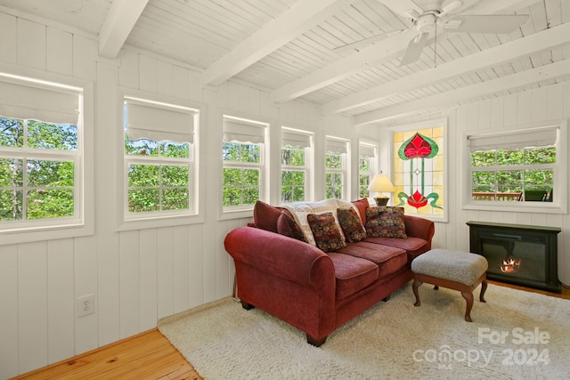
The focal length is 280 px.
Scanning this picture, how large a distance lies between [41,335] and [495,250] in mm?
4611

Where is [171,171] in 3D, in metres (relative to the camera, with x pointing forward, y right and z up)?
(2.66, -1.07, 0.18)

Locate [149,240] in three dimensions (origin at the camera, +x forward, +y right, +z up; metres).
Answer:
(2.42, -1.17, -0.44)

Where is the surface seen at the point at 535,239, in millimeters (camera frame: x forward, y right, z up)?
(3248, 2890, -575)

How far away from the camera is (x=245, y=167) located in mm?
3191

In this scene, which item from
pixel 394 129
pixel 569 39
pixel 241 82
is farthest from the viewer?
pixel 394 129

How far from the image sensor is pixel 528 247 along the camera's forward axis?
3307 mm

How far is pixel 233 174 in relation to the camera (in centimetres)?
313

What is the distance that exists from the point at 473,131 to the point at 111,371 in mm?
4791

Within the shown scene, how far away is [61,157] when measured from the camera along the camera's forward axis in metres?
2.08

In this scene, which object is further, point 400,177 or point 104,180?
point 400,177

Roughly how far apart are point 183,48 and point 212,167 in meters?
1.08

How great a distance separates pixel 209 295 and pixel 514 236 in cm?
359

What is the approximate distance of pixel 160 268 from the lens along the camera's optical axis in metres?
2.48

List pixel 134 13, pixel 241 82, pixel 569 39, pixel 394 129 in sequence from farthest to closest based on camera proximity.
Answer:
pixel 394 129 → pixel 241 82 → pixel 569 39 → pixel 134 13

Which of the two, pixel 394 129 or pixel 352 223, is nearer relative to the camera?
pixel 352 223

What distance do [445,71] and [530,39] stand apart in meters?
0.63

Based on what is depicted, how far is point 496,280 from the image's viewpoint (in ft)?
11.5

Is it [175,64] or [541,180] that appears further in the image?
[541,180]

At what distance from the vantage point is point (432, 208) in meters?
4.53

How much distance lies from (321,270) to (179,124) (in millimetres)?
1835

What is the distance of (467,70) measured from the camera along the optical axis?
2570 millimetres

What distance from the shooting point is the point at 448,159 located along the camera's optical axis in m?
4.20
